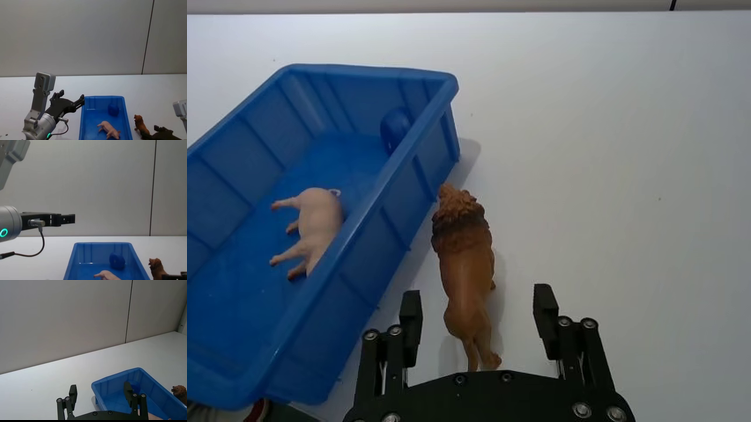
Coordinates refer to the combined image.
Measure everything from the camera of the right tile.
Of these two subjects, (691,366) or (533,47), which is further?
(533,47)

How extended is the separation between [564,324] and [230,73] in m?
0.576

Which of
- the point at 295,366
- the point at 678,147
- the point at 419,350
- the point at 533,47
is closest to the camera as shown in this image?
the point at 295,366

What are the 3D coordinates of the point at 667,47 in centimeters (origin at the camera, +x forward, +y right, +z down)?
(36.0, 21.0, -17.3)

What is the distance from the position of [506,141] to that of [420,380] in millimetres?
208

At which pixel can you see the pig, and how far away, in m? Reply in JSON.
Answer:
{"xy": [311, 227], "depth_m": 0.243}

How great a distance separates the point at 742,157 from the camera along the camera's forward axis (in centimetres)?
25.9

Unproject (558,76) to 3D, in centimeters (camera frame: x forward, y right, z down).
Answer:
(35.9, 9.5, -14.1)

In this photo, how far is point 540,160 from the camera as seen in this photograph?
29.3cm

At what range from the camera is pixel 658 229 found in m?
0.235

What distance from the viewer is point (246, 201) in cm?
29.7

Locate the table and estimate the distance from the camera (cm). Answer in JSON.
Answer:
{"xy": [610, 132], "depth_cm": 29.9}

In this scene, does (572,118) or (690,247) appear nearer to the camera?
(690,247)

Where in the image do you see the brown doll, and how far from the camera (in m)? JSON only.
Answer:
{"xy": [466, 265], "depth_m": 0.179}

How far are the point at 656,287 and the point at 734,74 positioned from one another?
24.1 cm

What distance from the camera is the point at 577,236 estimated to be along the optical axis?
0.243 metres

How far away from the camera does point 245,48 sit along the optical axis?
0.540 meters

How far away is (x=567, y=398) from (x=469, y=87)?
334 millimetres

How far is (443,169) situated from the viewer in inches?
11.21

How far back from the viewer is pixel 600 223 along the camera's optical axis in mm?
246
